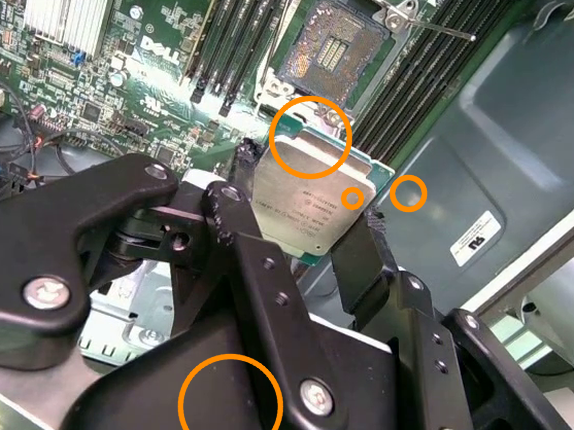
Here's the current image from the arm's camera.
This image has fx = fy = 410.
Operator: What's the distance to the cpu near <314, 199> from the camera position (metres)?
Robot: about 0.146 m
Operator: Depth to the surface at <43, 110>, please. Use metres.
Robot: about 0.284 m
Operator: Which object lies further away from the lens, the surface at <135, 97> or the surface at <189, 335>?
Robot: the surface at <135, 97>
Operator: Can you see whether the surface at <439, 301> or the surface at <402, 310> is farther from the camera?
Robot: the surface at <439, 301>
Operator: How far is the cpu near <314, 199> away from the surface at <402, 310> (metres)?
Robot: about 0.054 m
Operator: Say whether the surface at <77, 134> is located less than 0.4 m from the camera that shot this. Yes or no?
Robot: yes
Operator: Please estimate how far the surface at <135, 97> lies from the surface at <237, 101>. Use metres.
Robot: about 0.071 m
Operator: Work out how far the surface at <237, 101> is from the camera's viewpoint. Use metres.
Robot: about 0.286 m
